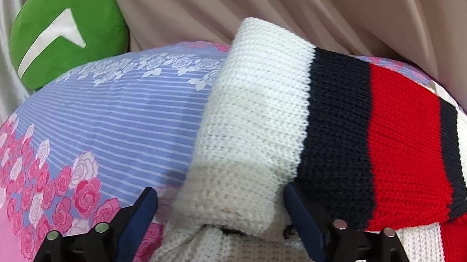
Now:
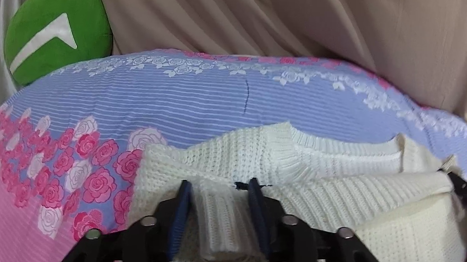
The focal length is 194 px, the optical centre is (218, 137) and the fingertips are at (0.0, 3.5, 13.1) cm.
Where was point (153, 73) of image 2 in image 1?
[174, 84]
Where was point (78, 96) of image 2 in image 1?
[79, 117]
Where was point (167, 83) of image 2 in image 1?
[193, 101]
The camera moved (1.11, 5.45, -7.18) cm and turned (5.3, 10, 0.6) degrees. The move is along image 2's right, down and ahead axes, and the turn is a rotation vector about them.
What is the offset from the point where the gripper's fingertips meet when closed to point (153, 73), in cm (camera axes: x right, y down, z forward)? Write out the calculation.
In image 1: (174, 84)
Lens distortion: too large to triangulate
Depth by eye ≈ 25.1 cm
Right of the camera ≈ -9.1 cm
Down from the camera ≈ -8.9 cm
From the fingertips = (right, down, depth) - fingertips = (-9.1, -8.9, 25.1) - (0.0, 3.5, 13.1) = (-9.1, -12.4, 12.0) cm
Is that point where the fingertips would close? no
